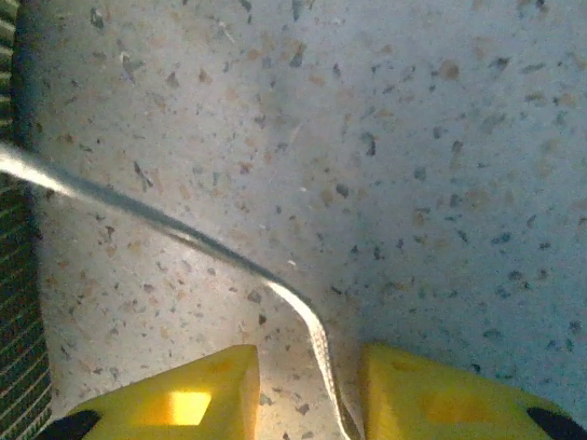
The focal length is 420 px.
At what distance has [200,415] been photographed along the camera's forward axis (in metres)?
0.073

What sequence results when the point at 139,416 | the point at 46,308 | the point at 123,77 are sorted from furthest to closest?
the point at 46,308 > the point at 123,77 > the point at 139,416

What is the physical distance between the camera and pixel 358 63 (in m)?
0.079

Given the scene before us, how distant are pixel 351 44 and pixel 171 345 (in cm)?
8.1

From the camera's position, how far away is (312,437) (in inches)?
4.02

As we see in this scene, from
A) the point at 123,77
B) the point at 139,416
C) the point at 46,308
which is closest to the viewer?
the point at 139,416

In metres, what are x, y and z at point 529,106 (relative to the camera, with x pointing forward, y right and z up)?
(0.074, 0.042, 0.020)

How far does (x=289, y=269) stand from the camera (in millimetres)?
93

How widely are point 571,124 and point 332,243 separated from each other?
4.9 cm

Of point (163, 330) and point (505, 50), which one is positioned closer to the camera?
point (505, 50)

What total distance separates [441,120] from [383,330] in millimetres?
45

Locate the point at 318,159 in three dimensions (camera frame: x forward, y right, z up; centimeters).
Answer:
(8.5, 0.5, 1.2)

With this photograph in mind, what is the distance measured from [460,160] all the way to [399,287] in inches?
1.12

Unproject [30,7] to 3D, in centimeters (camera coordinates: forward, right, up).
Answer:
(9.3, -5.8, 4.7)

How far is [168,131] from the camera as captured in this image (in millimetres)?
92

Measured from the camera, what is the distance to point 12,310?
3.99 inches

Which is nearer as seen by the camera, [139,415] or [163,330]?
[139,415]

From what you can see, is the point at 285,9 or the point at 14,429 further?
the point at 14,429

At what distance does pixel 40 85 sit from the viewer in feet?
0.317

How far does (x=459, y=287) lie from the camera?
8.5cm

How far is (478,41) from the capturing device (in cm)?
7.3

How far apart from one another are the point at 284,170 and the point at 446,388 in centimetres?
5.0

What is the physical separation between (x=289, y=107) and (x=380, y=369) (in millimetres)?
53
